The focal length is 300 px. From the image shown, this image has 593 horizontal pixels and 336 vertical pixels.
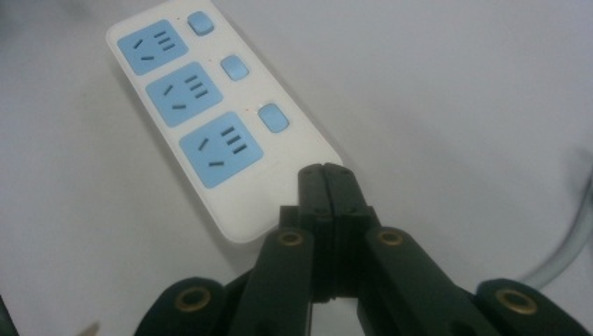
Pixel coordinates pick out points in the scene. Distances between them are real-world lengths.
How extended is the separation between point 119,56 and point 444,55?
0.218 metres

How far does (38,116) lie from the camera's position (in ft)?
0.641

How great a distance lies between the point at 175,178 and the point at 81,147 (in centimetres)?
6.5

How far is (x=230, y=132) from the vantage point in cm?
16.2

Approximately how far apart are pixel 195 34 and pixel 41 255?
0.153 meters

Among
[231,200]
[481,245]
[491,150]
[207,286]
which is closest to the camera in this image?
[207,286]

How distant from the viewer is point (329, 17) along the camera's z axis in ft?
0.760

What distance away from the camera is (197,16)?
19.1 cm

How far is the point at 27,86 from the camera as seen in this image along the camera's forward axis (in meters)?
0.203

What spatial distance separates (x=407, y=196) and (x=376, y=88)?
7.8 cm

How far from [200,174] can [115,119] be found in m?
0.088

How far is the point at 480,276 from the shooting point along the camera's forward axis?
0.544 ft

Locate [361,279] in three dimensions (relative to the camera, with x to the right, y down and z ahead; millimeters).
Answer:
(17, 28, 77)

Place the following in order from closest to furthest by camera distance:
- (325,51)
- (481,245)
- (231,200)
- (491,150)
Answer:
(231,200)
(481,245)
(491,150)
(325,51)

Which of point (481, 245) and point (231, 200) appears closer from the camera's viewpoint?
point (231, 200)

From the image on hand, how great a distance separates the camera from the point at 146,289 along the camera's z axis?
0.160 m

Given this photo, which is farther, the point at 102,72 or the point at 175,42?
the point at 102,72

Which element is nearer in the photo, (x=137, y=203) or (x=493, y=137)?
(x=137, y=203)

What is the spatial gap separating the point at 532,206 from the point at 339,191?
15.6cm

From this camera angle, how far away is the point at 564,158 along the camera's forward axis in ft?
0.632

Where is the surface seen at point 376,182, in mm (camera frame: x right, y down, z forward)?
(50, 8, 185)

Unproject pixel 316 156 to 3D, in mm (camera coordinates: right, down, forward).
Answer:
(11, -7, 158)

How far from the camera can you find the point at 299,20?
23.0cm
